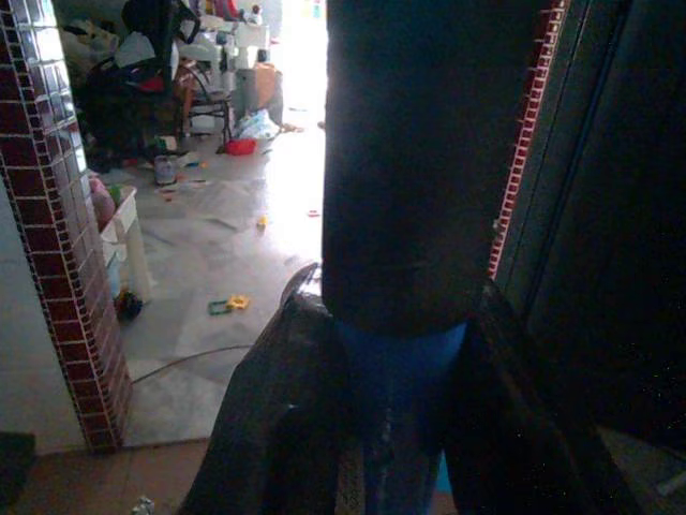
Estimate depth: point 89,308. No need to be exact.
About 809 mm.
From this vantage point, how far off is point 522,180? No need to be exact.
About 879 mm.
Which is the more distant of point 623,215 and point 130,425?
Point 130,425.
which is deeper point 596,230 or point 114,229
Point 114,229.
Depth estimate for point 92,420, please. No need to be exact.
About 893 mm.
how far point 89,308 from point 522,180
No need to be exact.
About 876 mm.
